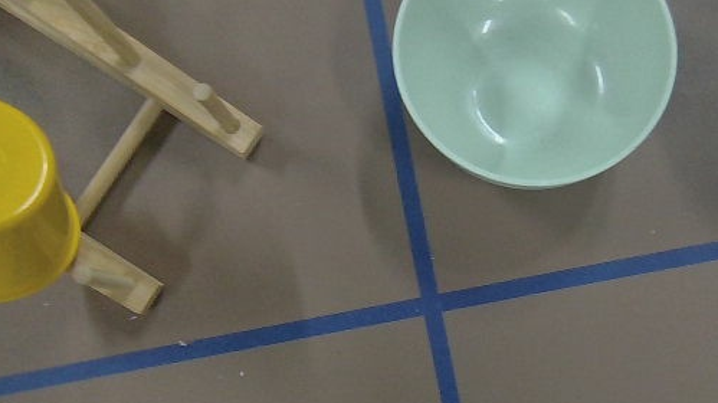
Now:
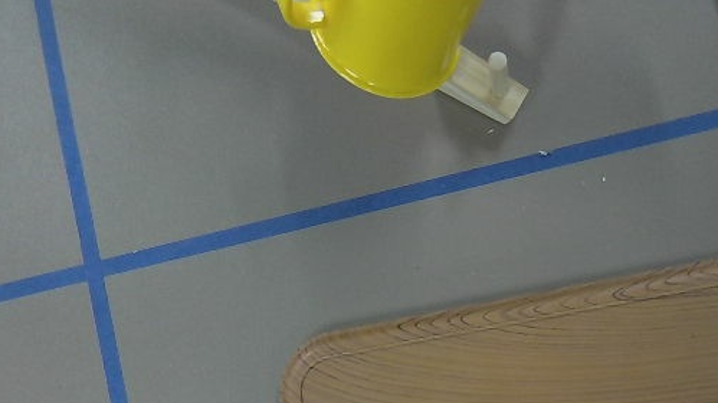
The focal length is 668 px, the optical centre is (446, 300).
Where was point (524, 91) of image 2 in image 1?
[155, 284]
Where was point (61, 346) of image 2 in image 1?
out of view
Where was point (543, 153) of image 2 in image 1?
[182, 343]
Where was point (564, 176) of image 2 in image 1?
[203, 369]
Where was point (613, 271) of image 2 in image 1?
out of view
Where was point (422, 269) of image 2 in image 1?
out of view
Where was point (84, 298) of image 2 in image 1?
out of view
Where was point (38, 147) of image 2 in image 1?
out of view
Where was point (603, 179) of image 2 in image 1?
[241, 374]
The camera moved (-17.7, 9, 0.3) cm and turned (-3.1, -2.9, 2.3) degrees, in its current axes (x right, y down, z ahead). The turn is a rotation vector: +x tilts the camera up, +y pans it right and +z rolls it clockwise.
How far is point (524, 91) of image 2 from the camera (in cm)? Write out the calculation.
Same point in image 1: (155, 284)
Lens distortion: small
Without the rotation = (155, 284) rotated by (3.1, 2.9, -2.3) degrees = (193, 259)
Shift in x = 193 - 524 = -331 px
Pixels from centre = 193 - 446 = -253 px
Depth = (focal length * move right - pixels from centre * move ahead) / shift = (668 * (-17.7) - (-253) * 0.3) / (-331) = (-11823.6 - (-75.9)) / (-331) = -11747.7 / (-331) = 35.5 cm
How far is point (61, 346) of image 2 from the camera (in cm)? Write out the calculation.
Same point in image 1: out of view, so can't triangulate
Estimated depth ~ 38.6 cm
